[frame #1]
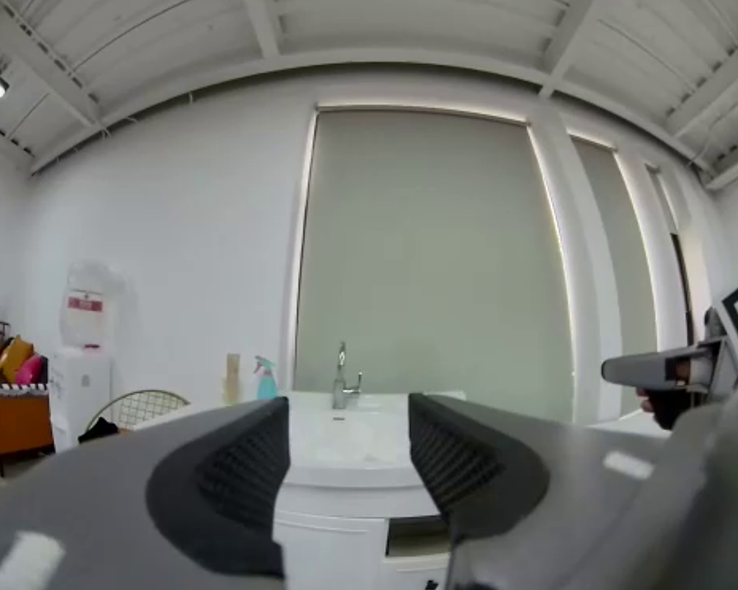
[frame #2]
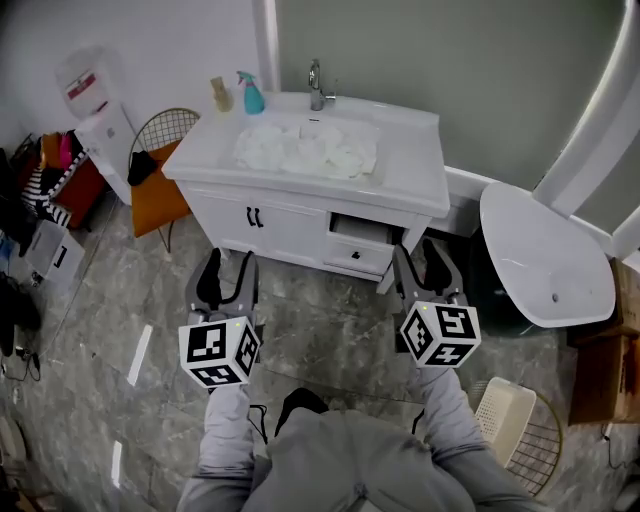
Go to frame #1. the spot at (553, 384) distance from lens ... 109.1 centimeters
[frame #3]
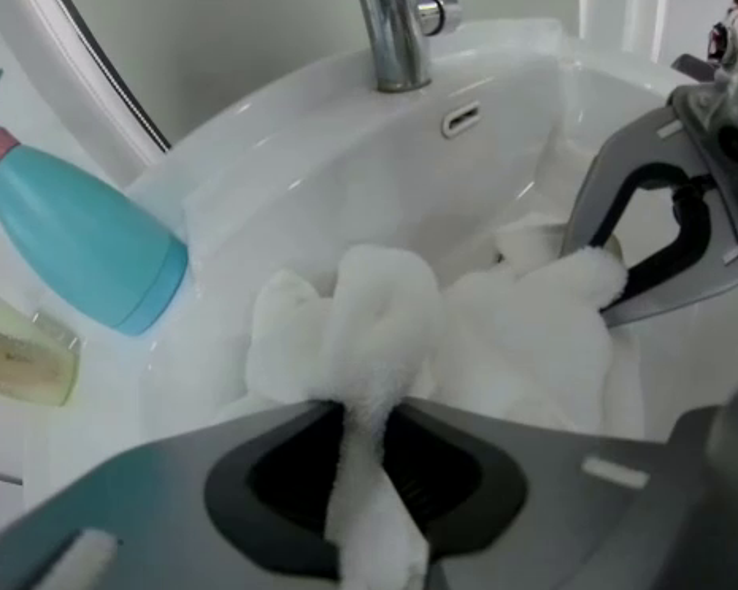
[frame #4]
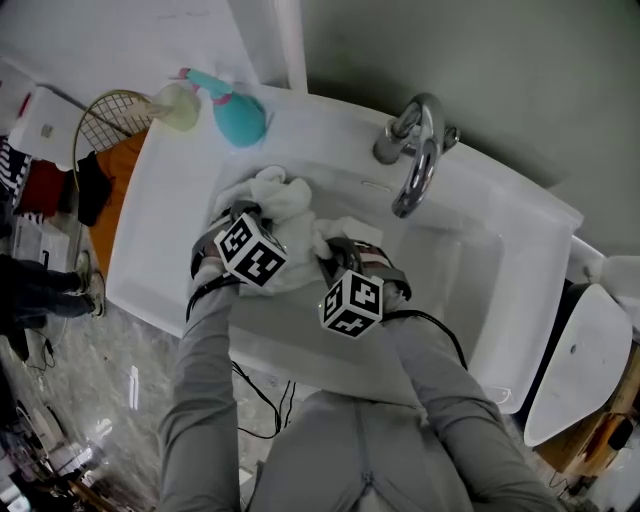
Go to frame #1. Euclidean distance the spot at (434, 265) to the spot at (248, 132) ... 126.9 centimeters
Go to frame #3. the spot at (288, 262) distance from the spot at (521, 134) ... 22.3 centimeters
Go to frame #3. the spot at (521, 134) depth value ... 16.6 centimeters
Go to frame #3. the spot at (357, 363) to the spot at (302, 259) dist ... 6.1 centimeters
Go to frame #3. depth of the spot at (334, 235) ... 12.4 centimeters
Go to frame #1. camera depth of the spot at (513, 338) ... 111.8 centimeters
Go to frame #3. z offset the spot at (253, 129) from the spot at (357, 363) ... 2.6 centimeters
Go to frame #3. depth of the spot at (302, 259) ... 12.1 centimeters
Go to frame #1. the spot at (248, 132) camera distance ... 107.0 centimeters
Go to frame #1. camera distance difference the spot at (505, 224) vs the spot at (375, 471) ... 79.3 centimeters
